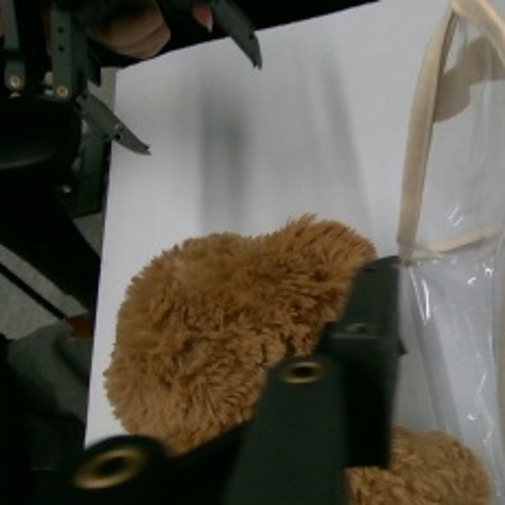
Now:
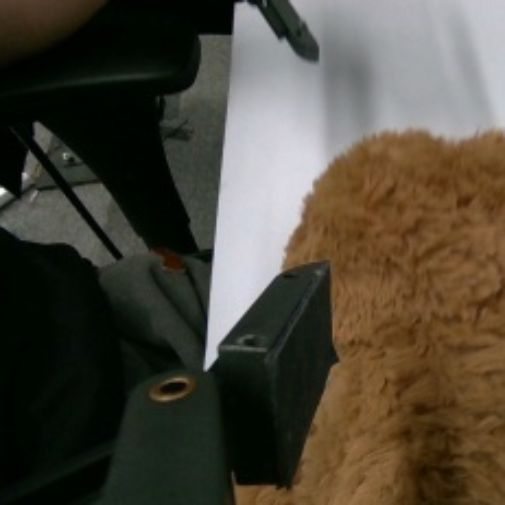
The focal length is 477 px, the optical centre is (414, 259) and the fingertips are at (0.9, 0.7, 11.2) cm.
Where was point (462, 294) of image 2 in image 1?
[233, 402]
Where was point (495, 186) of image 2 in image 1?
[269, 293]
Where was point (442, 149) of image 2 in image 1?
[228, 259]
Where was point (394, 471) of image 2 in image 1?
out of view
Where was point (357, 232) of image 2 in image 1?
[139, 356]
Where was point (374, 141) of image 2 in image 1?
[173, 254]
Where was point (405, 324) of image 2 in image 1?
[186, 434]
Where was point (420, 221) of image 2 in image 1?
[190, 342]
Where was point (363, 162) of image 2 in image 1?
[155, 282]
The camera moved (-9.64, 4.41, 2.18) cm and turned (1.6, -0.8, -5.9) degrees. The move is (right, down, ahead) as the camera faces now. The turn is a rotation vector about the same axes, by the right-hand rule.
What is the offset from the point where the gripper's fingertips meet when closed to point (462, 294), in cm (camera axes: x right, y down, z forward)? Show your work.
In image 1: (233, 402)
Lens distortion: small
Without the rotation = (233, 402) rotated by (-1.6, 0.8, 5.9) degrees = (225, 397)
Shift in x = 225 - 462 = -237 px
Pixels from centre = 225 - 414 = -189 px
Depth = (focal length * move right - pixels from centre * move ahead) / shift = (477 * (-9.64) - (-189) * 2.18) / (-237) = (-4598.28 - (-412.02)) / (-237) = -4186.26 / (-237) = 17.7 cm
Right of the camera = (x - centre x) * depth / focal length = (462 - 414) * 17.7 / 477 = 1.8 cm
Down from the camera = (y - centre y) * depth / focal length = (294 - 259) * 17.7 / 477 = 1.3 cm
From the fingertips = (right, down, depth) - fingertips = (1.8, 1.3, 17.7) - (0.9, 0.7, 11.2) = (0.9, 0.6, 6.5) cm
If I closed now, would that point be between the fingertips? no
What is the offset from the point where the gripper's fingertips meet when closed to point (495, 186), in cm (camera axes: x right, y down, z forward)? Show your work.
In image 1: (269, 293)
Lens distortion: small
Without the rotation = (269, 293) rotated by (-1.6, 0.8, 5.9) degrees = (273, 291)
Shift in x = 273 - 495 = -222 px
Pixels from centre = 273 - 414 = -141 px
Depth = (focal length * move right - pixels from centre * move ahead) / shift = (477 * (-9.64) - (-141) * 2.18) / (-222) = (-4598.28 - (-307.38)) / (-222) = -4290.9 / (-222) = 19.3 cm
Right of the camera = (x - centre x) * depth / focal length = (495 - 414) * 19.3 / 477 = 3.3 cm
Down from the camera = (y - centre y) * depth / focal length = (186 - 259) * 19.3 / 477 = -3.0 cm
From the fingertips = (right, down, depth) - fingertips = (3.3, -3.0, 19.3) - (0.9, 0.7, 11.2) = (2.4, -3.7, 8.1) cm
If I closed now, would that point be between the fingertips? no
